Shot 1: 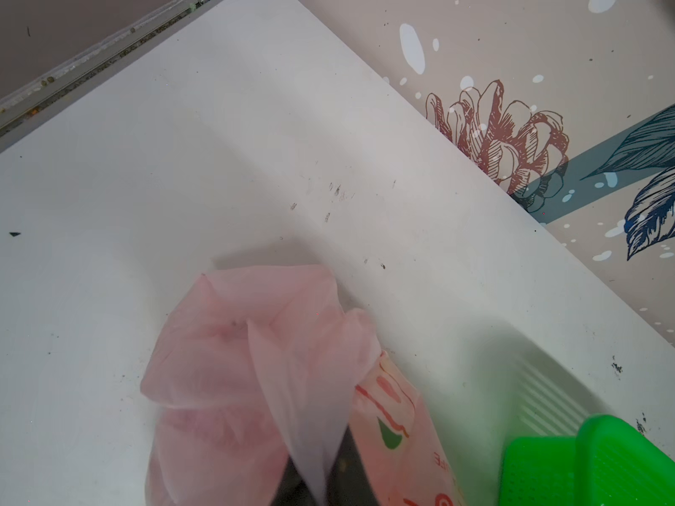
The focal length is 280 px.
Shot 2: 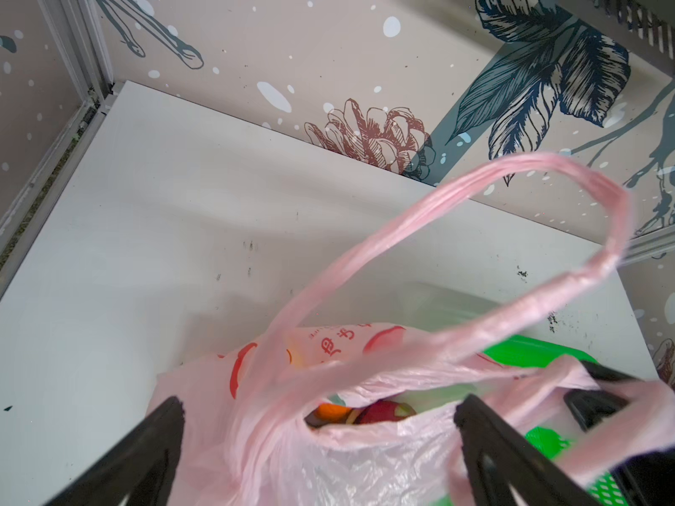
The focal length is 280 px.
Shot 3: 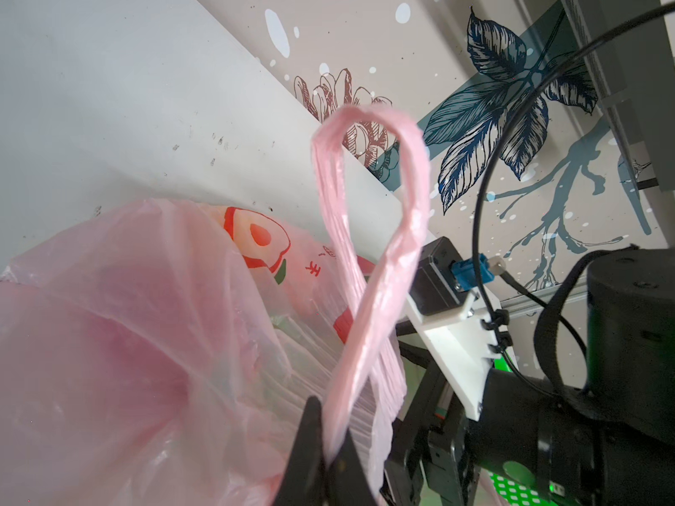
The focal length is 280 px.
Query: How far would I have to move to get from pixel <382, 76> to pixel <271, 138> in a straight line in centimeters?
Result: The direct distance between pixel <382, 76> and pixel <271, 138> works out to 23.6cm.
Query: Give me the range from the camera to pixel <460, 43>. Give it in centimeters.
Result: Along the camera's viewing axis, pixel <460, 43> is 46.1cm out.
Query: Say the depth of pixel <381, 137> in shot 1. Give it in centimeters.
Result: The depth of pixel <381, 137> in shot 1 is 39.6cm.
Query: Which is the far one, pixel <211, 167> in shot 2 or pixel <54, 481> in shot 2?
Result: Depth comparison of pixel <211, 167> in shot 2 and pixel <54, 481> in shot 2: the farther is pixel <211, 167> in shot 2.
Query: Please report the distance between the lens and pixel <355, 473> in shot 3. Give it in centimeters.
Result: Measured from the camera, pixel <355, 473> in shot 3 is 6.5cm away.
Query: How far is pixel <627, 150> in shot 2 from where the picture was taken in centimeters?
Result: The depth of pixel <627, 150> in shot 2 is 54.4cm.
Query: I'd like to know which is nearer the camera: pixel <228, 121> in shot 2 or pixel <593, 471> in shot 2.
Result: Pixel <228, 121> in shot 2 and pixel <593, 471> in shot 2 differ in depth, and the closer of them is pixel <593, 471> in shot 2.
